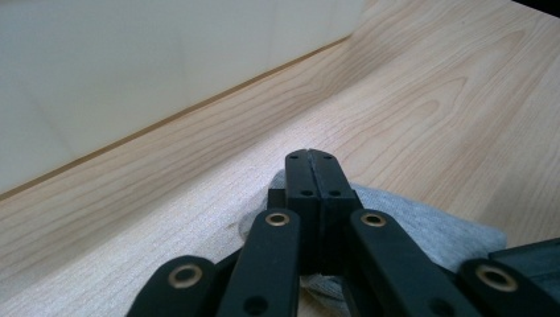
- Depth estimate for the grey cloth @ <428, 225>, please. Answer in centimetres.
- 9.7 cm.
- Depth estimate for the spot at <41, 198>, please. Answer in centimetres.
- 11.7 cm.
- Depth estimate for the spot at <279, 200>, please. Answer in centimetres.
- 9.0 cm.
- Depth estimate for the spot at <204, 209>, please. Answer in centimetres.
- 12.3 cm.
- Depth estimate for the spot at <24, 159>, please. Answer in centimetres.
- 10.9 cm.
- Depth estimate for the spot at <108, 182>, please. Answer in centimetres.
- 12.5 cm.
